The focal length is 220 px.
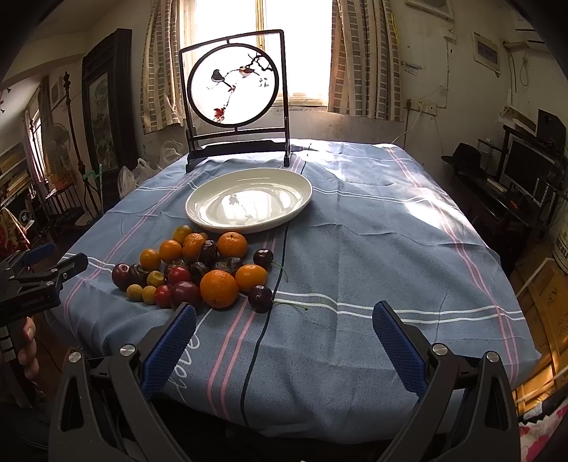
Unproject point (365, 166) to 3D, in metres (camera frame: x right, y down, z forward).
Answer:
(0.243, -0.230, 0.609)

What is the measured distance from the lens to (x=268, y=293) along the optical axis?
24.3 cm

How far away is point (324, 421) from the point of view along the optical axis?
0.14 metres

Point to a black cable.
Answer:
(259, 340)

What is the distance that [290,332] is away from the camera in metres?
0.21

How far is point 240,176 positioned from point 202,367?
0.44m

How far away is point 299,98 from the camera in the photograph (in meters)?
1.14

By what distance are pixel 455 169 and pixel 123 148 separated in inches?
93.30

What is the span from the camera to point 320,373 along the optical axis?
173 millimetres

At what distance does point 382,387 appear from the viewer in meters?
0.15

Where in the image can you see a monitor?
[525, 174]

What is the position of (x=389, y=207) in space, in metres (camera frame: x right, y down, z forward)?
(0.217, -0.072, 0.413)

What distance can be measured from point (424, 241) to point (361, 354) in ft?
0.77

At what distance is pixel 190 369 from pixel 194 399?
33mm

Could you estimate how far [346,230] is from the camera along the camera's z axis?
352mm

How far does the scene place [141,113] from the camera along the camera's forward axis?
101.1cm

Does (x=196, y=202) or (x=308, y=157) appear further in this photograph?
(x=308, y=157)

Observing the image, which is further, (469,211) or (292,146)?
(469,211)

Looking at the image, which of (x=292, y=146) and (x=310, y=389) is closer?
(x=310, y=389)

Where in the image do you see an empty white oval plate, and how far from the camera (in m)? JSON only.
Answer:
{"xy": [249, 201], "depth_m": 0.449}
